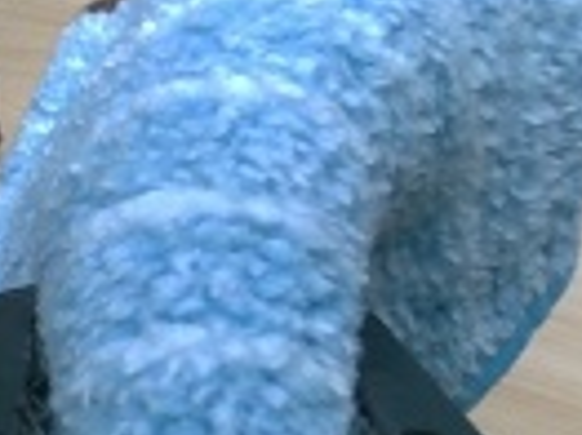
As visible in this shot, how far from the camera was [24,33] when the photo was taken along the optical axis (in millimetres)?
339

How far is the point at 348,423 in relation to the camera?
0.273 feet

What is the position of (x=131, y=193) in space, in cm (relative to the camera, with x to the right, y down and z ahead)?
(-1.5, -0.2, 8.9)

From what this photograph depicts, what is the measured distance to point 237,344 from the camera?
80mm

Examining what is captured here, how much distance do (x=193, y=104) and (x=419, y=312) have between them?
5.1 centimetres

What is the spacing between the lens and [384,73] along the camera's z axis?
10.0 cm

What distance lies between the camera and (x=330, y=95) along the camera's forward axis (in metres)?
0.096

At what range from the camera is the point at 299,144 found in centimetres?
9.2

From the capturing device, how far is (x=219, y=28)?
10.0 centimetres

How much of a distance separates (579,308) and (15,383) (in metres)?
0.235

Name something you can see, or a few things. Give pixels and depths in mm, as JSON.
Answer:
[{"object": "cloth", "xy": [335, 108], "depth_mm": 96}]

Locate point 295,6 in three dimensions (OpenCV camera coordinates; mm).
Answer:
(0, -21, 101)

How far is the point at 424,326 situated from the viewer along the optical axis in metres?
0.132
